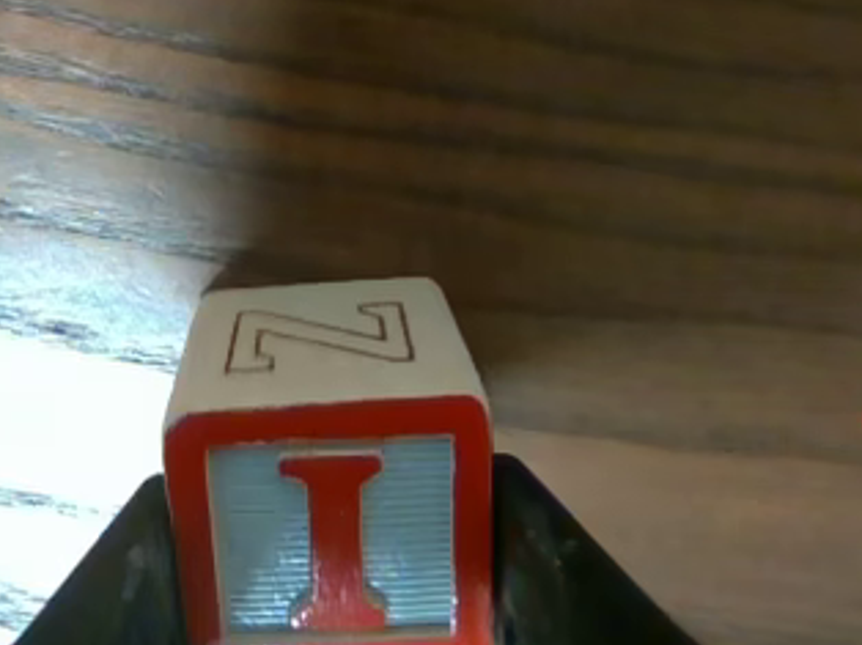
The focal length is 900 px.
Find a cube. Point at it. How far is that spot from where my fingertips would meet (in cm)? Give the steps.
Where the fingertips would meet: at (307, 543), depth ≈ 9.5 cm
Cube: at (328, 415), depth ≈ 8.1 cm
Ahead = object depth - fingertip depth = 8.1 - 9.5 = -1.4 cm
Right of the fingertips ≈ 0.2 cm
Down from the fingertips ≈ -1.7 cm
Total distance = sqrt(ahead^2 + right^2 + down^2) = sqrt((-1.4)^2 + 0.2^2 + (-1.7)^2) = 2.2 cm
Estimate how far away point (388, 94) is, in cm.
10.2
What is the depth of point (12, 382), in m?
0.112
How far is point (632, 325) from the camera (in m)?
0.110
